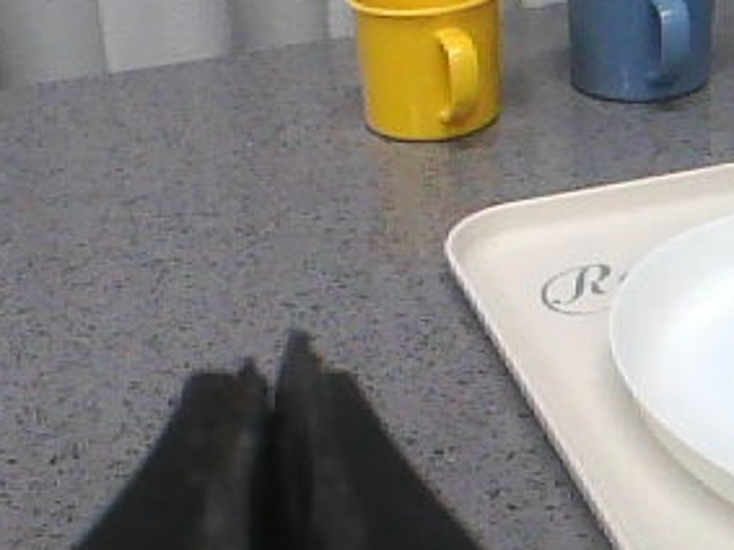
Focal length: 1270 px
1. What's the distance between the spot at (226, 159) and the spot at (112, 299), in mm?
about 138 mm
2. Using depth, how far is the spot at (252, 359) from the spot at (247, 338), in mm?
about 18 mm
3. If you measured straight from the spot at (40, 19) to the spot at (590, 286) with a ruler, what would you get, in mm?
about 411 mm
4. For the spot at (112, 299) and the spot at (660, 507), whose distance to the camera is larger?
the spot at (112, 299)
5. How far is the spot at (226, 159) from me, looking through this camera, in mm?
about 625 mm
6. I want to know how far the spot at (252, 359) is from the camera. (in mm)
about 457 mm
